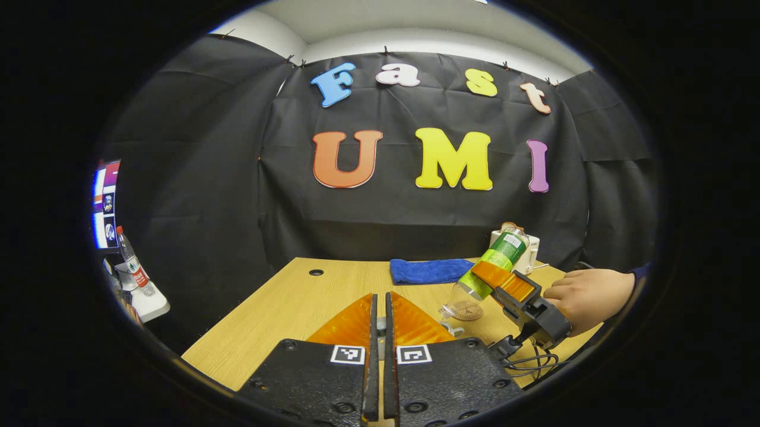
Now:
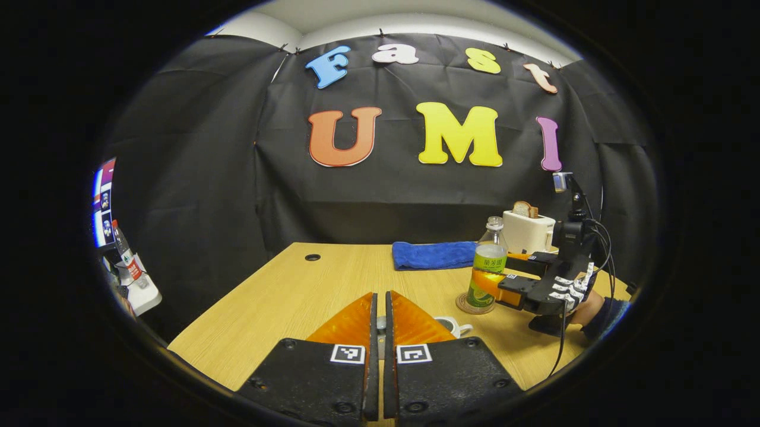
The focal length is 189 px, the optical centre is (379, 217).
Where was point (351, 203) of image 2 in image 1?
[351, 222]
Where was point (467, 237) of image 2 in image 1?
[457, 255]
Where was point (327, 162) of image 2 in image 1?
[330, 183]
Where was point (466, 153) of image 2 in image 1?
[459, 178]
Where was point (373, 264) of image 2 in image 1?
[373, 279]
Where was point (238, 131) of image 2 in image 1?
[244, 145]
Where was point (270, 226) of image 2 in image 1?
[272, 241]
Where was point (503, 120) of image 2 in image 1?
[496, 144]
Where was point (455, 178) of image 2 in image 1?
[448, 201]
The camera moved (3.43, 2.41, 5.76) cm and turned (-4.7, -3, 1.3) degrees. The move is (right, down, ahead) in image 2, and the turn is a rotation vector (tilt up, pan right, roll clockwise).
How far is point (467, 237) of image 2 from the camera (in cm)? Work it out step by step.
In image 1: (457, 255)
Lens distortion: too large to triangulate
Depth ≈ 67.6 cm
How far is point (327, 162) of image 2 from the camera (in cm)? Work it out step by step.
In image 1: (330, 183)
Lens distortion: too large to triangulate
Depth ≈ 70.2 cm
